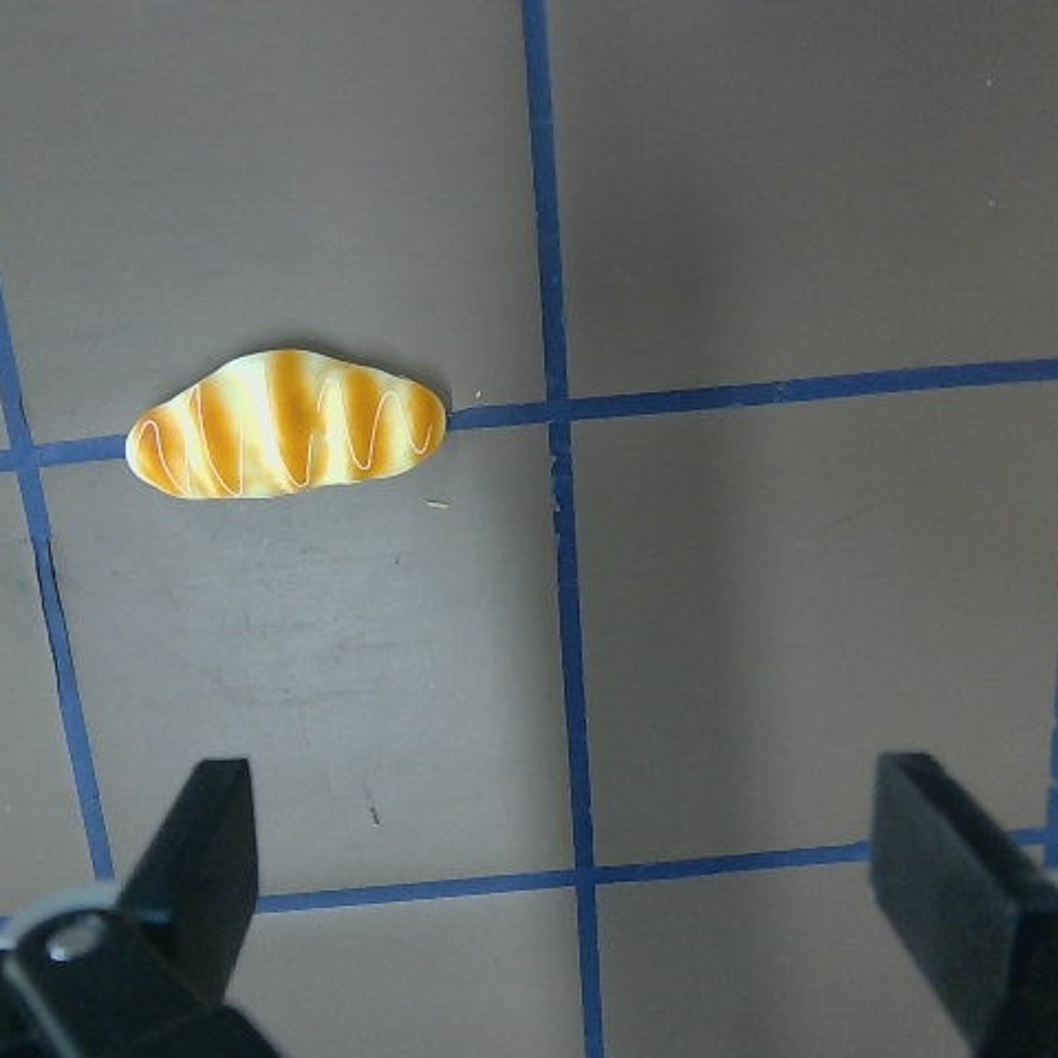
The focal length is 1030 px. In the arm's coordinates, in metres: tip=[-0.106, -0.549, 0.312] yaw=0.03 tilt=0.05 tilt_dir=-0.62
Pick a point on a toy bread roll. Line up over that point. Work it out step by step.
Toy bread roll: pixel (287, 426)
Spot straight below the gripper: (501, 447)
Gap right in the image ≈ -0.090 m
Gap up in the image ≈ 0.016 m
Image right, in the arm's axes = (cos(yaw), sin(yaw)) = (cos(0.03), sin(0.03)) = (1.000, 0.030)
Image up, in the arm's axes = (-sin(yaw), cos(yaw)) = (-0.030, 1.000)
Move = gap right * image right + gap up * image up = -0.090 * (1.000, 0.030) + 0.016 * (-0.030, 1.000) = (-0.090, 0.013) m
Target = tip + move = (-0.106, -0.549) + (-0.090, 0.013) = (-0.196, -0.536) m
Length of the move = sqrt((-0.090)^2 + 0.013^2) = 0.091 m
Lined up already (within 0.02 m)? 0.091 >= 0.02, so no
